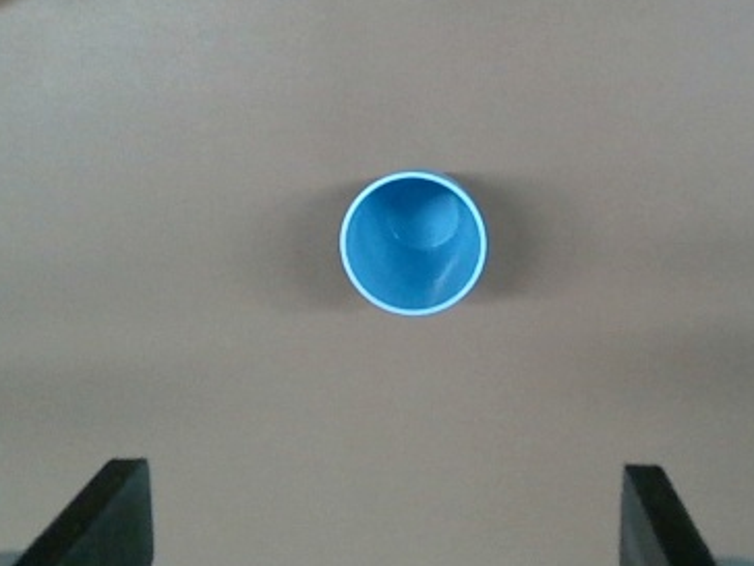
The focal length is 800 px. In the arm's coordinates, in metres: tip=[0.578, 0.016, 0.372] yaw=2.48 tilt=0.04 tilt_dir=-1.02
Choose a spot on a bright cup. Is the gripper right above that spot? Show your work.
Bright cup: pixel (411, 231)
Going straight down, the gripper lands at: (447, 224)
Gap right in the image ≈ -0.025 m
Gap up in the image ≈ -0.004 m
Image right, in the arm's axes = (cos(yaw), sin(yaw)) = (cos(2.48), sin(2.48)) = (-0.789, 0.614)
Image up, in the arm's axes = (-sin(yaw), cos(yaw)) = (-0.614, -0.789)
Move = gap right * image right + gap up * image up = -0.025 * (-0.789, 0.614) + (-0.004) * (-0.614, -0.789) = (0.022, -0.012) m
New position = tip + move = (0.578, 0.016) + (0.022, -0.012) = (0.600, 0.004) m
Length of the move = sqrt(0.022^2 + (-0.012)^2) = 0.025 m
Lined up (within 0.02 m)? 0.025 >= 0.02, so no
